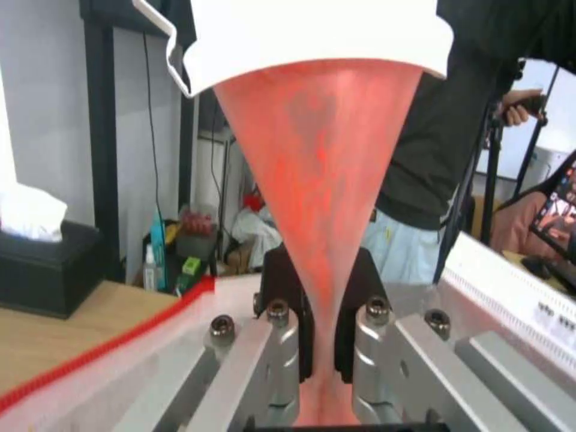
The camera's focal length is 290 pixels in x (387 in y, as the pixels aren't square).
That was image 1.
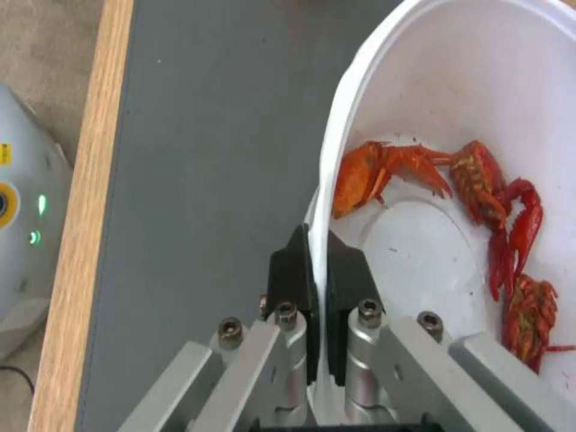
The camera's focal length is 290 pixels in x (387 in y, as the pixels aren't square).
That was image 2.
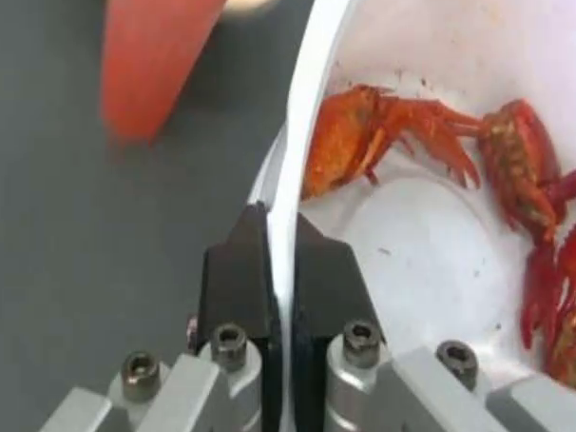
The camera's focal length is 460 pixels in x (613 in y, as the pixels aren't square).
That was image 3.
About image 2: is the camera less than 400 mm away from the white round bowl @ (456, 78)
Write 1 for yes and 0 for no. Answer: 1
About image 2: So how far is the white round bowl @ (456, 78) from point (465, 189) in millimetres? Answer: 57 mm
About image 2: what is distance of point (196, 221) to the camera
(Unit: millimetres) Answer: 199 mm
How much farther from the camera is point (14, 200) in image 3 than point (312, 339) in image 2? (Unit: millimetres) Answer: 198 mm
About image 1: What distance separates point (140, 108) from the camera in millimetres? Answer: 965 mm
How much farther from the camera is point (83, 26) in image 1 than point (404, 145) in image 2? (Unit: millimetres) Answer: 419 mm
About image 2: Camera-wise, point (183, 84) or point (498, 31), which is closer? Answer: Point (498, 31)
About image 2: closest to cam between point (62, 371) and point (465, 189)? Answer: Point (62, 371)
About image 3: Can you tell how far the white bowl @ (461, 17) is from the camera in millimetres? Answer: 205 mm
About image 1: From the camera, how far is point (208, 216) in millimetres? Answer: 1225 mm
